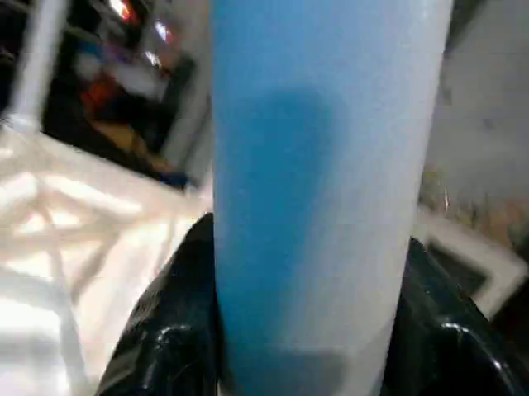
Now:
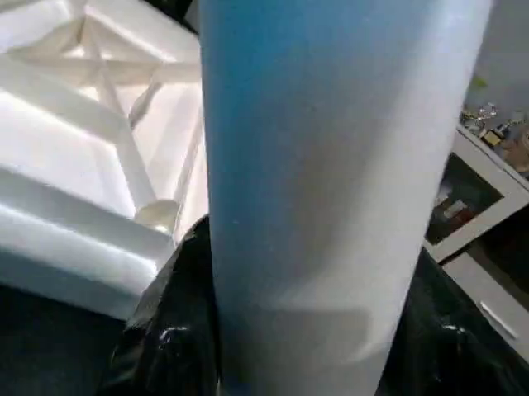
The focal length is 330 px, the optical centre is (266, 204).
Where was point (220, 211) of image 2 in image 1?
on the gripper
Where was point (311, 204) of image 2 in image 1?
out of view
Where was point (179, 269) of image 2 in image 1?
on the gripper
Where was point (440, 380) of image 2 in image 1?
on the gripper
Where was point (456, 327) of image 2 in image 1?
on the gripper
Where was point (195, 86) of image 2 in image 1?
[152, 228]
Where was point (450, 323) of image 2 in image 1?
on the gripper
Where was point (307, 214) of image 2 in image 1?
out of view
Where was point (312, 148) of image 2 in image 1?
out of view
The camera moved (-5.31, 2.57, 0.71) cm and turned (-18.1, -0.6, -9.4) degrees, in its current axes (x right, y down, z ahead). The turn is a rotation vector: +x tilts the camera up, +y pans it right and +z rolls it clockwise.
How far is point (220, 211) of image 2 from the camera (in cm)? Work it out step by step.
Same point in image 1: it moves with the camera, so can't triangulate
Estimated depth: about 6.4 cm
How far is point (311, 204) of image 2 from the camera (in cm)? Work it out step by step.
Same point in image 1: out of view, so can't triangulate
Estimated depth: about 5.5 cm
